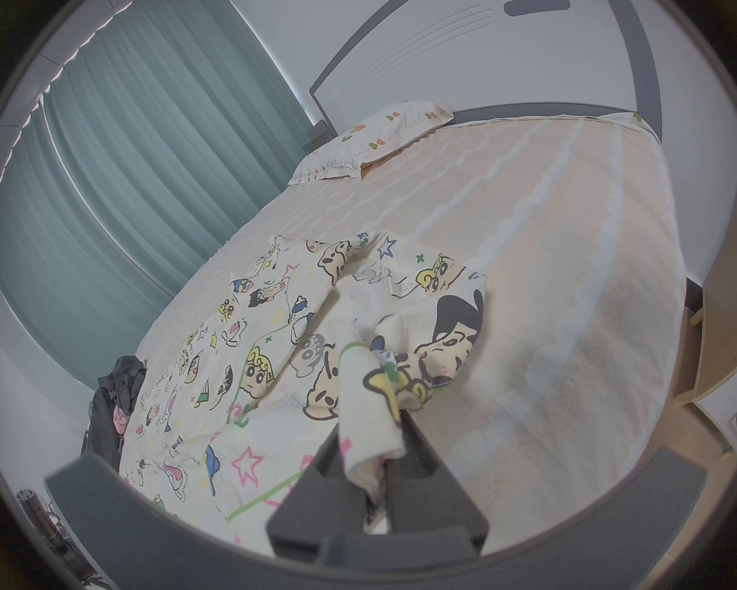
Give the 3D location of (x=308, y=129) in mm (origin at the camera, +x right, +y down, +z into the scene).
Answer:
(-460, -1254, 1268)

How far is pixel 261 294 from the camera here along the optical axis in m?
0.263

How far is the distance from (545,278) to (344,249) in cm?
16.3

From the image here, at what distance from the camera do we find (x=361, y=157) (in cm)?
42.7

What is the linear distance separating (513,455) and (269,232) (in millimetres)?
637

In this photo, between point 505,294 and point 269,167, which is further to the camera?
point 269,167

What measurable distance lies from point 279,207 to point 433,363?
0.836m

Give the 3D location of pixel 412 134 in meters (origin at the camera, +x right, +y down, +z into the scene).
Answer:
(0.120, -0.442, 0.472)

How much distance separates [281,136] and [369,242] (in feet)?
5.383

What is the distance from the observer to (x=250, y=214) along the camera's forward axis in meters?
1.327

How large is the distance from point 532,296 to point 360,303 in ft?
0.387

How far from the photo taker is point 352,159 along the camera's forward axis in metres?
0.430

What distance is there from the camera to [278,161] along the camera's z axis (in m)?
1.281

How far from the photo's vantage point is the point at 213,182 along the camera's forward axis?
1.088 metres

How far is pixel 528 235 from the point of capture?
0.431 feet

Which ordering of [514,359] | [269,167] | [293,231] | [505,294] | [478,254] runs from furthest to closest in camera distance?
[269,167]
[293,231]
[478,254]
[505,294]
[514,359]

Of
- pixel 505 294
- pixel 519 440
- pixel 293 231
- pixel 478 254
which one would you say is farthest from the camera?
pixel 293 231

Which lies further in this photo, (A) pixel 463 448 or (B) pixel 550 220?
(B) pixel 550 220

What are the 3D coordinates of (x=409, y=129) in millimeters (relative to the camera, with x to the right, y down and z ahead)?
(114, -460, 467)

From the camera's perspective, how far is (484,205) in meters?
0.178

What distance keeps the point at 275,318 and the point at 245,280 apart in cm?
15.5

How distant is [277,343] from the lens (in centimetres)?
17.3

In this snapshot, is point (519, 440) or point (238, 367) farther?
point (238, 367)
